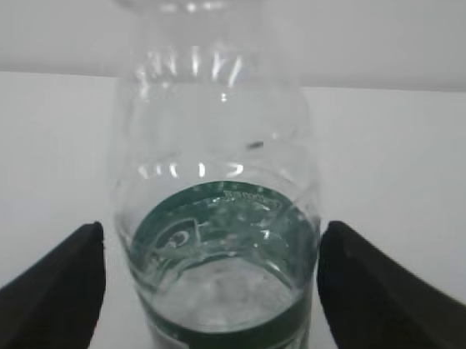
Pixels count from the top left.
Prompt: Are the gripper fingertips closer than 0.4 inches to the dark green label located at <218, 333>? (Y/N)
Response: N

